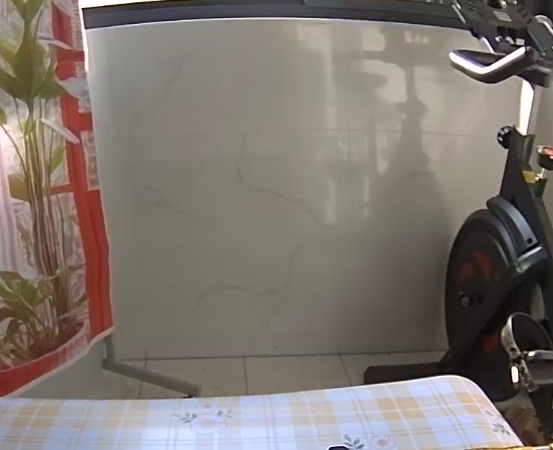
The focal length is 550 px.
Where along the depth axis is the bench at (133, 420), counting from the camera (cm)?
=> 57.2 centimeters.
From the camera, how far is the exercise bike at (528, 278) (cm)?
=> 111.6 centimeters.
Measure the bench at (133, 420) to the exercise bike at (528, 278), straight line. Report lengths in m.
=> 0.898 meters.
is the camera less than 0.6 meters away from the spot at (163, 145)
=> No.
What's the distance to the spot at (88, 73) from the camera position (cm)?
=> 138.1 centimeters.
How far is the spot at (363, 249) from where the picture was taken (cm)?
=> 161.8 centimeters.
